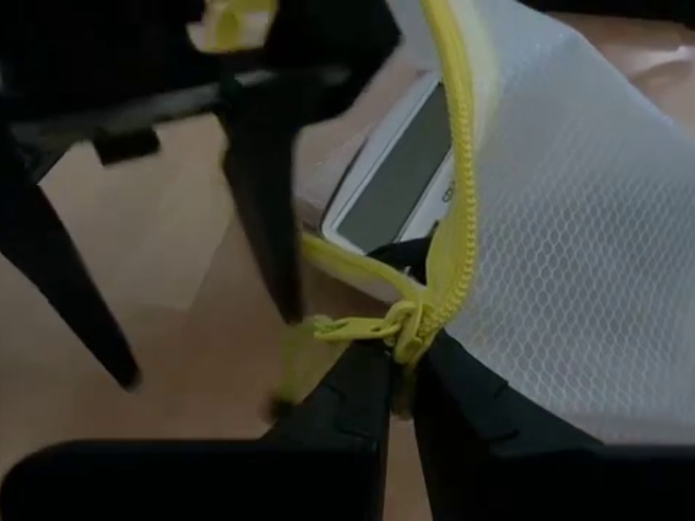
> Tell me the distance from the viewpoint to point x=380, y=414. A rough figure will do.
Estimated at 6 centimetres.
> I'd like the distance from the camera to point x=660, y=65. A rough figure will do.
It's about 37 centimetres away.
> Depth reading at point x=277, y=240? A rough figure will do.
It's roughly 15 centimetres from the lens.
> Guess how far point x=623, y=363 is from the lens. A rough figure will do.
17 centimetres.
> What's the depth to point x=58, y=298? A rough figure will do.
Its depth is about 13 centimetres.
